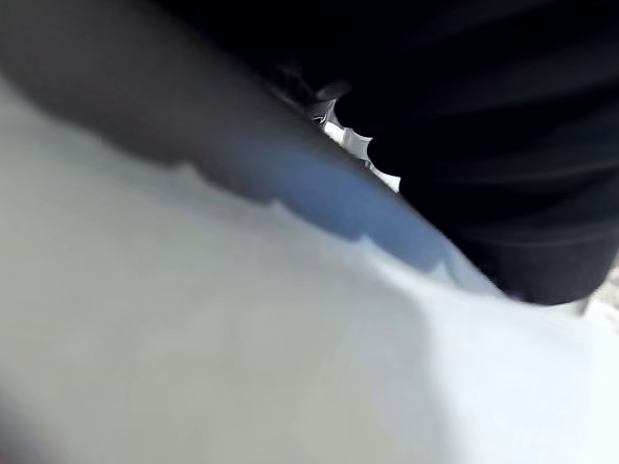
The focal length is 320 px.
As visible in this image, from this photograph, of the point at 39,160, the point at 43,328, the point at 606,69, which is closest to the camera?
the point at 43,328

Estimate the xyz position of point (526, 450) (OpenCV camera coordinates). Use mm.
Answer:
(38, 38, 53)

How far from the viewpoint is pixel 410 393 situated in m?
0.052

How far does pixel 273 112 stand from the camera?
6.7 centimetres

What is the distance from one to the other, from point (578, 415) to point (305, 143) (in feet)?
0.323

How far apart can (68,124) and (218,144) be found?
0.052m

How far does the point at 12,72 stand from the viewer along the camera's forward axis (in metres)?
0.098

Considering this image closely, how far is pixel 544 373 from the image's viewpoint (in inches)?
2.62

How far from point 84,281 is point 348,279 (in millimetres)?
44

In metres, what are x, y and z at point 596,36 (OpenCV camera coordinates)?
(0.054, -0.037, 0.060)

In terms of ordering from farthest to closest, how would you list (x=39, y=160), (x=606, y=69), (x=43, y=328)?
1. (x=39, y=160)
2. (x=606, y=69)
3. (x=43, y=328)

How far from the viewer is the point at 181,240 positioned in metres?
0.054

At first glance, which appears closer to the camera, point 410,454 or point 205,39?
point 410,454

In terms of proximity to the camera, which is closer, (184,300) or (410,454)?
(410,454)

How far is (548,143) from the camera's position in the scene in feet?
0.234

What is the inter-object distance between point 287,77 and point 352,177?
68mm

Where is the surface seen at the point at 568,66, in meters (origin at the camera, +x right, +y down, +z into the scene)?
(0.052, -0.033, 0.065)

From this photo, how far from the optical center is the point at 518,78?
2.82 inches

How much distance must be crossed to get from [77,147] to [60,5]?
0.095 feet

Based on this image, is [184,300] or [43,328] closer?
[43,328]

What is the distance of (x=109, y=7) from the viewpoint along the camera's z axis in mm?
69

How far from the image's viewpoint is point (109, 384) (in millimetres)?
41

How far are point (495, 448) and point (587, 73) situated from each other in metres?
0.073
